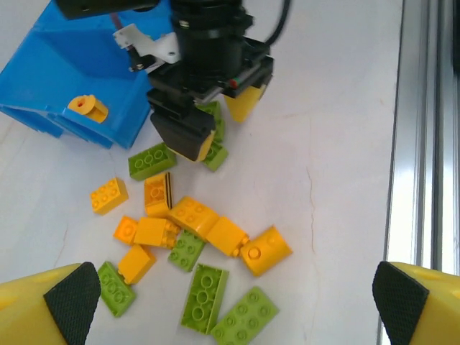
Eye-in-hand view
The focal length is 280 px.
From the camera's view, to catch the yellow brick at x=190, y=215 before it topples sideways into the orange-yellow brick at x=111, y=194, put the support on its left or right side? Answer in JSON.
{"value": "left"}
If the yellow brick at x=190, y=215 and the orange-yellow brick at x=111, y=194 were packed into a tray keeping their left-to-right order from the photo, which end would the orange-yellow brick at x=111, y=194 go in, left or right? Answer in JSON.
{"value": "left"}
